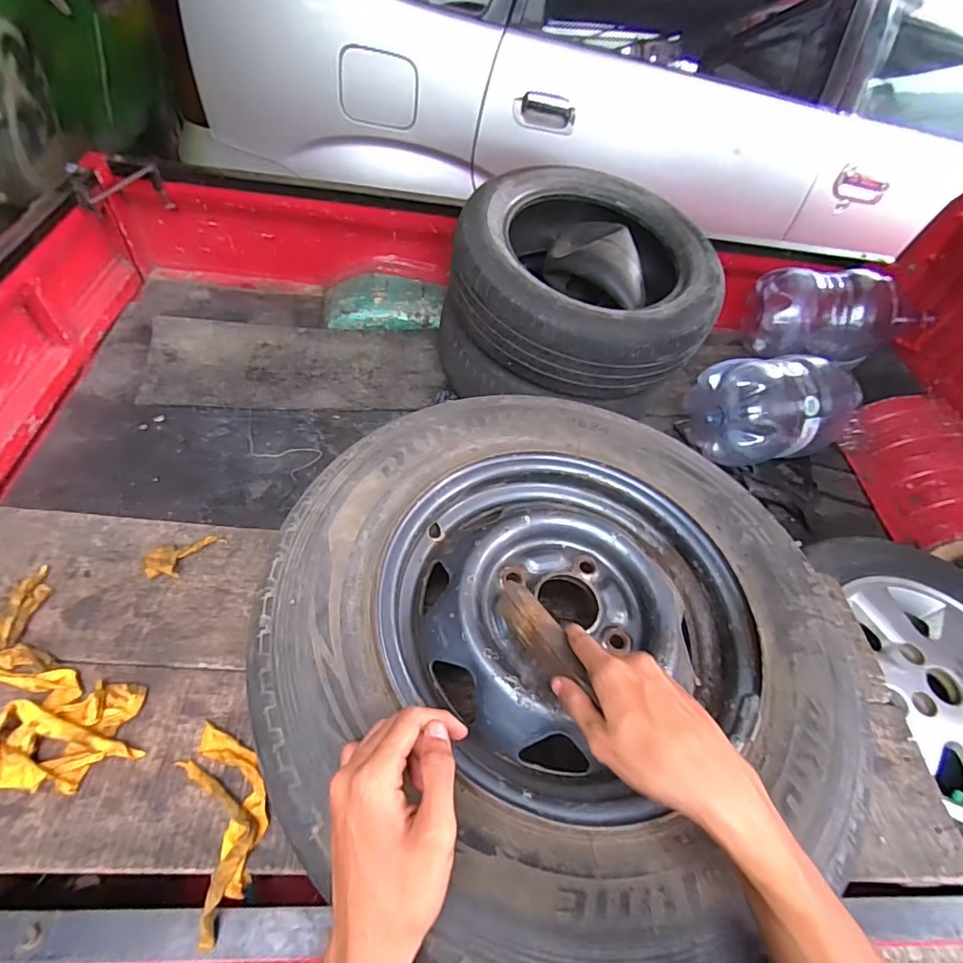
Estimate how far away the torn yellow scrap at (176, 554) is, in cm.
59.6
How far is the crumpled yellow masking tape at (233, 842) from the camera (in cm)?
46.6
